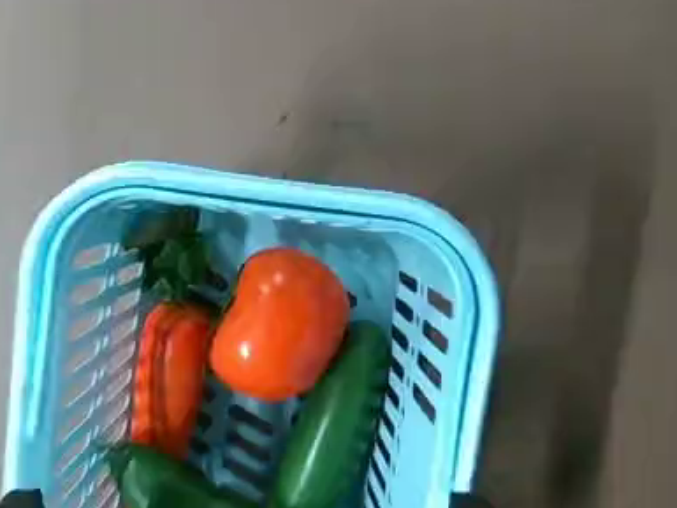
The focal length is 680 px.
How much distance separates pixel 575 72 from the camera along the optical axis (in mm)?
430

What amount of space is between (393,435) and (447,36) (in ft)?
0.789

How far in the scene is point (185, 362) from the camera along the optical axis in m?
0.391

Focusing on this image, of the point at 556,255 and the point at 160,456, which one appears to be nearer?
the point at 160,456

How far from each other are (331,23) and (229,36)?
0.063 m

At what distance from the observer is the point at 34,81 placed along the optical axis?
1.337 feet

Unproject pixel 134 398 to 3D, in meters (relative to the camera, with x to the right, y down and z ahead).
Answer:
(-0.125, 0.088, 0.407)

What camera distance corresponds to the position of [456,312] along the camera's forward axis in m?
0.302

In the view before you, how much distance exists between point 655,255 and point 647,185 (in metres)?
0.045

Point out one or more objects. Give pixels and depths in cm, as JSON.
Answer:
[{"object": "rectangular shopping basket", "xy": [250, 187], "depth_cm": 27.3}, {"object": "round orange-red tomato", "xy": [278, 326], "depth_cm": 35.7}]

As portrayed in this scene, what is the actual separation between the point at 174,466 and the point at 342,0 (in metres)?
0.295

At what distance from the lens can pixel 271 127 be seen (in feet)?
1.380

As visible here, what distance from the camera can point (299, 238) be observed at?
0.428 m

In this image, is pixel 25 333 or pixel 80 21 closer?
pixel 25 333

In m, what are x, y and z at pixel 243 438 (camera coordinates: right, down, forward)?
(-0.062, 0.121, 0.440)

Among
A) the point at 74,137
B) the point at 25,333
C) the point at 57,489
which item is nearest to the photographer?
the point at 25,333

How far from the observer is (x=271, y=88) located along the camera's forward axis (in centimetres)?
41.8

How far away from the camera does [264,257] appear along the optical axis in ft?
1.215
